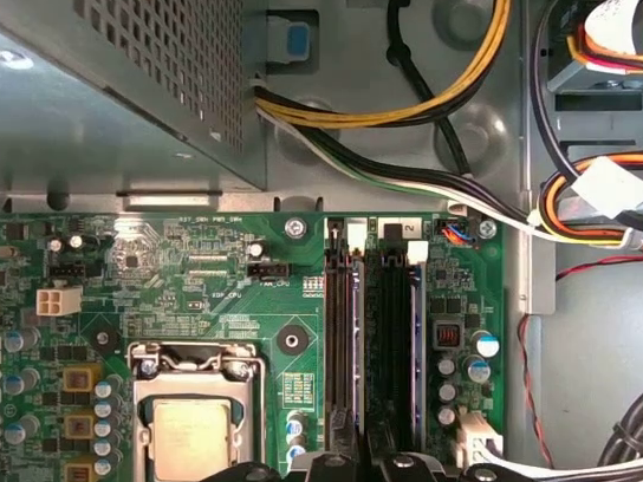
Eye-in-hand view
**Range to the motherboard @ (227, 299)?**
182 mm

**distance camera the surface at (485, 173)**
187 mm

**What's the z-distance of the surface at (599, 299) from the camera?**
186 mm

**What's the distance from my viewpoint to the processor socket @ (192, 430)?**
176 mm

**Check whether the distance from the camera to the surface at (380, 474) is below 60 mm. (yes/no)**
no

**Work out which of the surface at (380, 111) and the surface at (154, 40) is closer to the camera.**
the surface at (154, 40)

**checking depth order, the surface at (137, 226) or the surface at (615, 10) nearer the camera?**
the surface at (615, 10)

